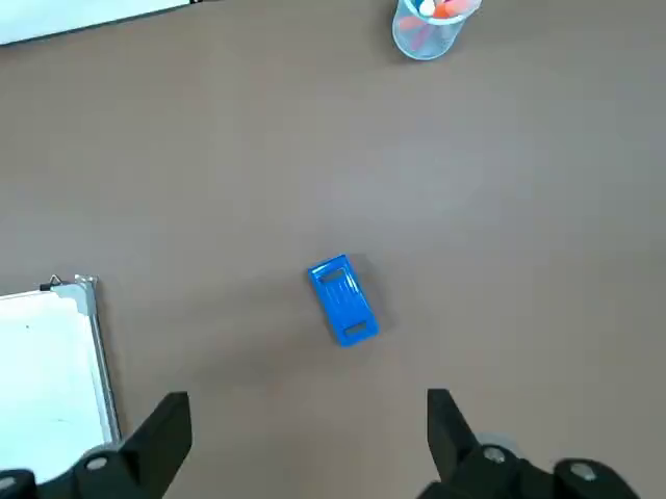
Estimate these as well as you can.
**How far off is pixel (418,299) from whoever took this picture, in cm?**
That's 52.6 cm.

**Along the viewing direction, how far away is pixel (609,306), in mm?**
Looks like 513 mm.

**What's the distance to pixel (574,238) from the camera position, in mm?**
It's 512 mm away.

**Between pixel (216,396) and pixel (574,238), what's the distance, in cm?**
Roughly 51.6 cm.

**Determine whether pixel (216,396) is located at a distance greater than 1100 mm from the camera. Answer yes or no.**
No

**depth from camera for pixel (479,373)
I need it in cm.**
Around 52.6 cm.

